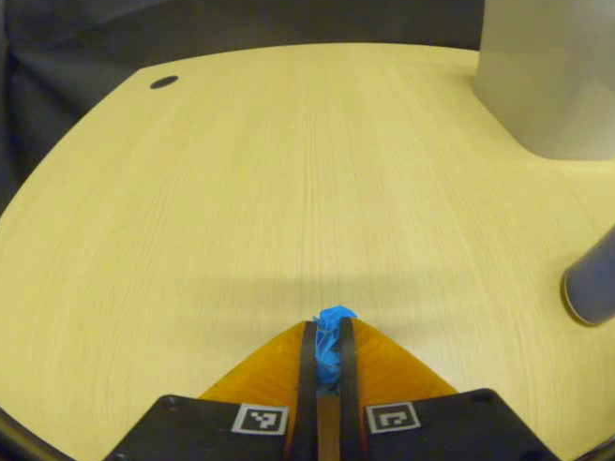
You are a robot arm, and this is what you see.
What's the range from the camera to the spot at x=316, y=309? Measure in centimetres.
18.0 cm.
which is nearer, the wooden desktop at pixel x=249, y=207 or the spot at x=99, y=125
The wooden desktop at pixel x=249, y=207.
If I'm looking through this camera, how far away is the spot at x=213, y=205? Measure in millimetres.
243 mm.
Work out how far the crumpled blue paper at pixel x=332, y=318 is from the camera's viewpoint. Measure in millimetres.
145 mm.
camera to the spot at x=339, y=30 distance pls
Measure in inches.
19.5 in.
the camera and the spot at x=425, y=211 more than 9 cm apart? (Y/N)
Y.
